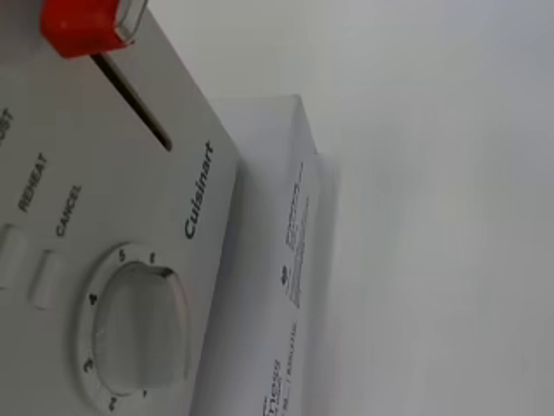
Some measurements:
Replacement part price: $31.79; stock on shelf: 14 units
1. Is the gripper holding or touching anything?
No gripper fingers are clearly in view, so nothing can be seen being held.
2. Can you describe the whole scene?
A light-coloured Cuisinart toaster fills the left side, with a numbered dial, buttons labelled reheat and cancel, and a red part at the top by a slot. A white box with dark printing sits beside it. The rest of the view is a plain, pale surface.
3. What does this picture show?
It shows a close, sideways view of a Cuisinart toaster with a dial and buttons, next to a white box with printed text.
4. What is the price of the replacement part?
$31.79
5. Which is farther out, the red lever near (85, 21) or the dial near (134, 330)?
The dial.
